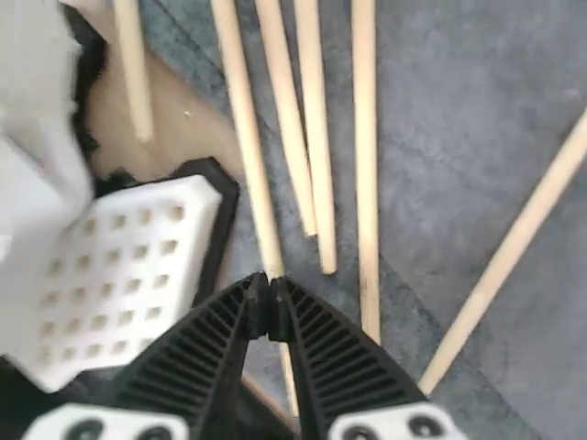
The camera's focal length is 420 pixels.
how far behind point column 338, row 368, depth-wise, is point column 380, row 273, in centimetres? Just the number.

4.2

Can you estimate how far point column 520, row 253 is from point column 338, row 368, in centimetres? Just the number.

7.0

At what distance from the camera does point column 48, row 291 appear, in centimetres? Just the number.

14.0

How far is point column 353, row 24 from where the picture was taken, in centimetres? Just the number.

11.2

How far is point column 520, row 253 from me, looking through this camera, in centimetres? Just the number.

12.3

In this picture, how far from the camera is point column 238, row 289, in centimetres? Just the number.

11.7

